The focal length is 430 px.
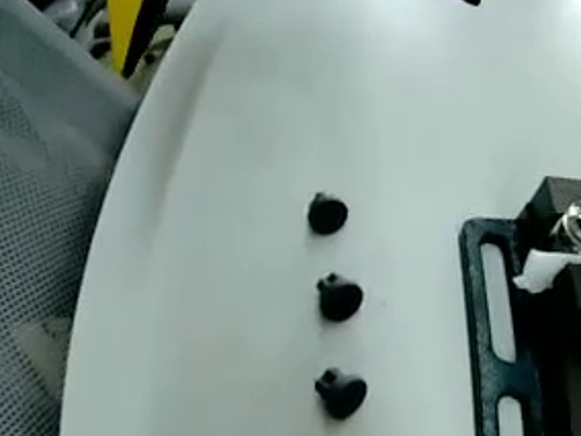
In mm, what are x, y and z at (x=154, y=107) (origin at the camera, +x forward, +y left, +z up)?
(291, 96, 81)

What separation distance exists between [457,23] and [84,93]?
27.4cm

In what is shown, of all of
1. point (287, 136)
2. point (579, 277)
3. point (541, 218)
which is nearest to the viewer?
point (579, 277)

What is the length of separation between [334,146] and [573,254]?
0.140 metres

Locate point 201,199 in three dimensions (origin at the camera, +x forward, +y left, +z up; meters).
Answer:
(0.231, 0.048, 0.011)

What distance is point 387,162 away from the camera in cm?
22.4

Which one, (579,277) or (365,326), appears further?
(365,326)

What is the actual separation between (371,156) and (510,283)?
0.098m

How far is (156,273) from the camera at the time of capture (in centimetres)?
21.0

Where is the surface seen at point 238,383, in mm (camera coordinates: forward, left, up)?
(170, 23, -67)

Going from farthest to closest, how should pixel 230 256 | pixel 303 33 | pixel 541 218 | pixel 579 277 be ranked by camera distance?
pixel 303 33 > pixel 230 256 > pixel 541 218 > pixel 579 277

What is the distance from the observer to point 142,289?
20.6 cm

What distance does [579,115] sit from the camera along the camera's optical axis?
23.3 cm

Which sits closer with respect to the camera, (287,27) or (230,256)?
(230,256)

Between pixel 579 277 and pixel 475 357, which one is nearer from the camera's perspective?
pixel 579 277

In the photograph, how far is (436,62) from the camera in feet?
0.897

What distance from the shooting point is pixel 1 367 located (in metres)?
0.188

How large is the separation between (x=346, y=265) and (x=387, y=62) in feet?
0.521

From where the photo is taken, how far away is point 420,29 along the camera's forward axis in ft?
0.988

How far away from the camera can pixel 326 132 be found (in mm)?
244

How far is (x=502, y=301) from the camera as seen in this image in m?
0.169

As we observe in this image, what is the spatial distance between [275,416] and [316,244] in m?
0.080

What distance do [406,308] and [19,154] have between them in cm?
24.8
